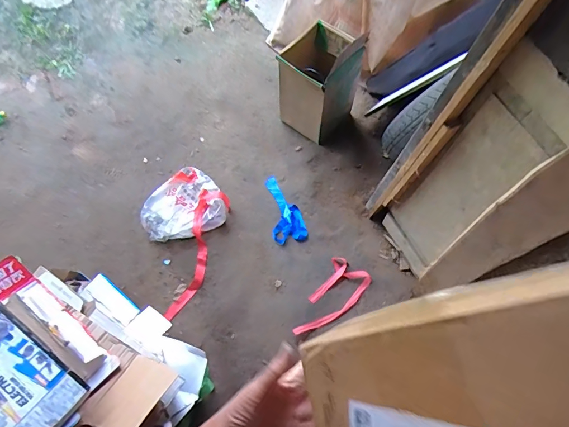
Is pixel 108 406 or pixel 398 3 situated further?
pixel 398 3

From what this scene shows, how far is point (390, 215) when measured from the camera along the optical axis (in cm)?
131.2

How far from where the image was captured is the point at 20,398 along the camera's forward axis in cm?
82.5

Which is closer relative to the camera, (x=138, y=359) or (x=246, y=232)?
(x=138, y=359)

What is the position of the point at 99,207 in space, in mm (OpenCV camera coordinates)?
(-734, -23, 1508)

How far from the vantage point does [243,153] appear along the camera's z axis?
62.74 inches

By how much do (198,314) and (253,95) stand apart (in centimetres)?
98.4

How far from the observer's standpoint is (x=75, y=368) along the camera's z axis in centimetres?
86.5

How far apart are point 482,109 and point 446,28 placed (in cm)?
71.2

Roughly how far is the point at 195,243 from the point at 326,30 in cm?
92.3

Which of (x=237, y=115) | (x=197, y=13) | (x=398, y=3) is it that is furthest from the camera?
(x=197, y=13)

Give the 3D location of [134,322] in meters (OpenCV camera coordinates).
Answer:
(-0.452, 0.328, 1.148)

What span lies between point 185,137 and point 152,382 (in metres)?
1.030

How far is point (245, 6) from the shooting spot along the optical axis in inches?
76.58

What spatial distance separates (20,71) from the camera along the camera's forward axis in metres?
2.089

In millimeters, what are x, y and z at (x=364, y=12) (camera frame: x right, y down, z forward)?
(317, -802, 1516)

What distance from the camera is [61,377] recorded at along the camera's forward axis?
33.44 inches

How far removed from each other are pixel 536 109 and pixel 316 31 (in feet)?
3.217

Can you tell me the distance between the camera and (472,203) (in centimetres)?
93.9

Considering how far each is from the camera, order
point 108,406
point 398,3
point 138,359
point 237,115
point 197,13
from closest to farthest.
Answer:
1. point 108,406
2. point 138,359
3. point 398,3
4. point 237,115
5. point 197,13

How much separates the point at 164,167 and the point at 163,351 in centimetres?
80.0

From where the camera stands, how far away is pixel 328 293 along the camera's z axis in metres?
1.292

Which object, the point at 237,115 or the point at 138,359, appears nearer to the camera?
the point at 138,359
